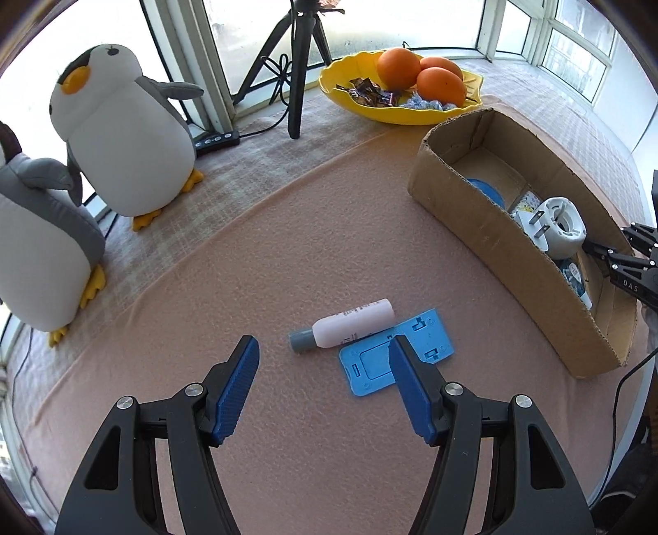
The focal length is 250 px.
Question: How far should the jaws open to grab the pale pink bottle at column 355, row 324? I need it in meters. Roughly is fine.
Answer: 0.02

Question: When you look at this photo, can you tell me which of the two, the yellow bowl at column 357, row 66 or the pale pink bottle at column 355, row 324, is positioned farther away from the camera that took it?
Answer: yellow bowl

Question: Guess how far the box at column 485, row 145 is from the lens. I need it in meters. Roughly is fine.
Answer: 0.24

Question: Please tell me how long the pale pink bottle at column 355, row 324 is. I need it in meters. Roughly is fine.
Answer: 0.07

